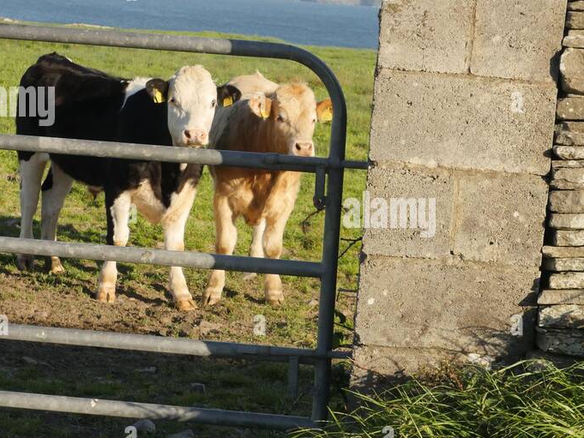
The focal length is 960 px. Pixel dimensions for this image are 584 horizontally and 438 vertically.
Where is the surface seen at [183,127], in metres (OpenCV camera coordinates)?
(-0.81, -0.69, 7.39)

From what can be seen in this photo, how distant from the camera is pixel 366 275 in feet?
12.3

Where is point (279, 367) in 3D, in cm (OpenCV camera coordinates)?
(-8, 94, 610)

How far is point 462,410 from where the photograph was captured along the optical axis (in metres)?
3.42

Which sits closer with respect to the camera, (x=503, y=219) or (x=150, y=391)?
(x=503, y=219)

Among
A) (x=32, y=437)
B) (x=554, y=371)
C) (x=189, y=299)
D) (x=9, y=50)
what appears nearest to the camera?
(x=554, y=371)

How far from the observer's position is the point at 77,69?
28.9 ft

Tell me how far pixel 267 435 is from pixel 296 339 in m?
2.02

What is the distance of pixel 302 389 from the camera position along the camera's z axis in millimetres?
5595

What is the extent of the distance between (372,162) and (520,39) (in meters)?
0.72

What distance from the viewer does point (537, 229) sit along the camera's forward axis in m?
3.66

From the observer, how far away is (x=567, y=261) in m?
3.65

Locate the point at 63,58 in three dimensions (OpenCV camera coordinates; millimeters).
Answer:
(-2090, -1475, 9187)

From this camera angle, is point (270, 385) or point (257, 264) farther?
point (270, 385)

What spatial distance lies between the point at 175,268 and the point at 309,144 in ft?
4.61

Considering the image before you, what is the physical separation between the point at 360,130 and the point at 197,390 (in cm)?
941

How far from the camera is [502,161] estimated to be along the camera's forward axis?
363cm

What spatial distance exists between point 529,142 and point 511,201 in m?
0.24

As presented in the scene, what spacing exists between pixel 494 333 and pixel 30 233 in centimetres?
582

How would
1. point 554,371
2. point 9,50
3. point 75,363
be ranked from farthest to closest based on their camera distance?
point 9,50 > point 75,363 > point 554,371

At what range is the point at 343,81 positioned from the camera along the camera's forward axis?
21.9 metres

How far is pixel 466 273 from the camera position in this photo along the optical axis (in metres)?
3.72

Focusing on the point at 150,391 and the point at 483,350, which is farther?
the point at 150,391
